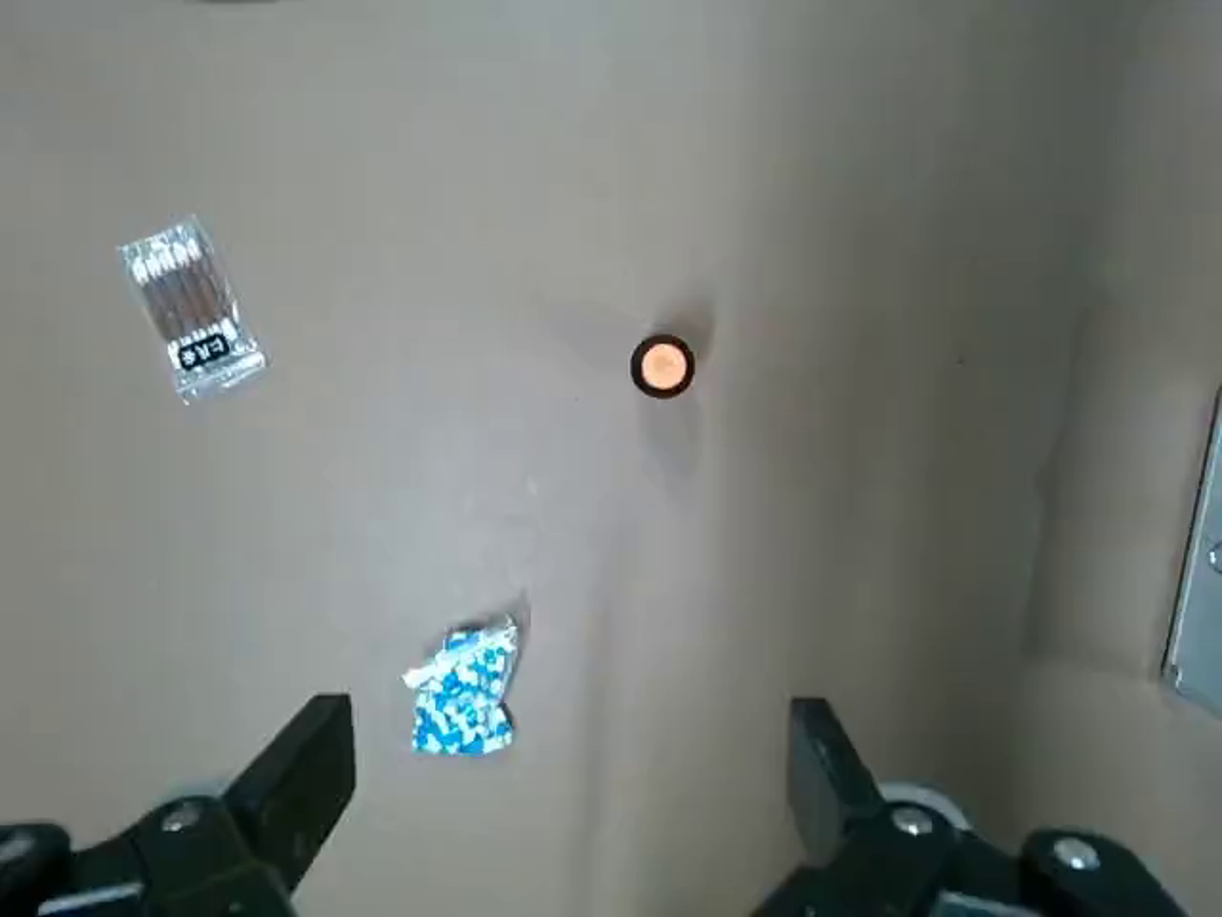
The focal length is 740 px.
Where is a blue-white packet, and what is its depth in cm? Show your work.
Position in the image: (463, 688)
Edge pixels: (462, 627), (462, 755)
Size in pixels = 755 - 627 = 128 px
Physical size ≈ 10.6 cm
Depth = focal length * physical size / size in pixels = 740 * 10.6 / 128 = 61.3 cm
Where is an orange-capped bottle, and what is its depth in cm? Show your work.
Position in the image: (663, 365)
Edge pixels: (631, 366), (695, 366)
Size in pixels = 695 - 631 = 64 px
Physical size ≈ 4.4 cm
Depth = focal length * physical size / size in pixels = 740 * 4.4 / 64 = 50.9 cm
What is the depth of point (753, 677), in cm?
61.3
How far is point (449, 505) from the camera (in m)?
0.602
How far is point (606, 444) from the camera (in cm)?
59.2
